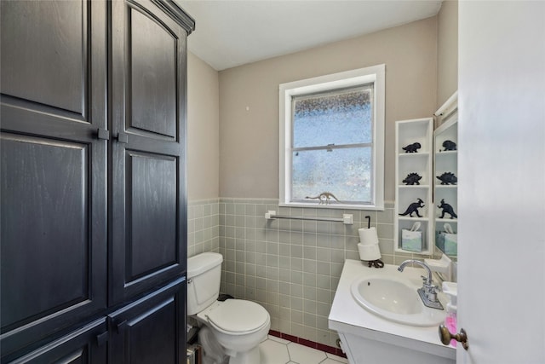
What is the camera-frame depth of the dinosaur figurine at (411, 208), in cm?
160.2
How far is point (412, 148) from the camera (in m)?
1.59
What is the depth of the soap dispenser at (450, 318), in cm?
91.6
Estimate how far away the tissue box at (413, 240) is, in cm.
157.0
